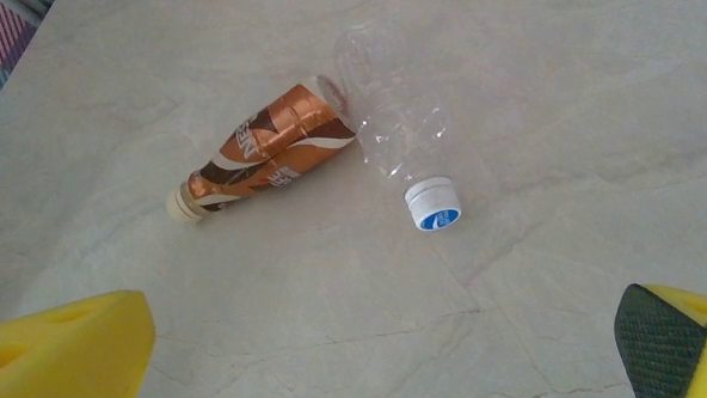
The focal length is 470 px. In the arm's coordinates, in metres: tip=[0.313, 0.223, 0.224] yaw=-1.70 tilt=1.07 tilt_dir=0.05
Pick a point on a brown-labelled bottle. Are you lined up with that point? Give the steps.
Brown-labelled bottle: pixel (269, 152)
Where the gripper would land if it went straight down: (504, 393)
Gap right in the picture ≈ -0.136 m
Gap up in the picture ≈ 0.155 m
Picture right, in the arm's axes = (cos(yaw), sin(yaw)) = (cos(-1.70), sin(-1.70)) = (-0.129, -0.992)
Picture up, in the arm's axes = (-sin(yaw), cos(yaw)) = (0.992, -0.129)
Move = gap right × picture right + gap up × picture up = -0.136 × (-0.129, -0.992) + 0.155 × (0.992, -0.129) = (0.171, 0.115) m
Target = tip + move = (0.313, 0.223) + (0.171, 0.115) = (0.484, 0.338) m
Distance to move = √(0.171² + 0.115²) = 0.206 m
Lined up (within 0.02 m)? 0.206 ≥ 0.02, so no
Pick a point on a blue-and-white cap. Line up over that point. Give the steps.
Blue-and-white cap: pixel (432, 203)
Where the gripper would land if it went straight down: (504, 393)
Gap right in the picture ≈ -0.022 m
Gap up in the picture ≈ 0.099 m
Picture right, in the arm's axes = (cos(yaw), sin(yaw)) = (cos(-1.70), sin(-1.70)) = (-0.129, -0.992)
Picture up, in the arm's axes = (-sin(yaw), cos(yaw)) = (0.992, -0.129)
Move = gap right × picture right + gap up × picture up = -0.022 × (-0.129, -0.992) + 0.099 × (0.992, -0.129) = (0.101, 0.009) m
Target = tip + move = (0.313, 0.223) + (0.101, 0.009) = (0.414, 0.232) m
Distance to move = √(0.101² + 0.009²) = 0.101 m
Lined up before the move (within 0.02 m)? 0.101 ≥ 0.02, so no
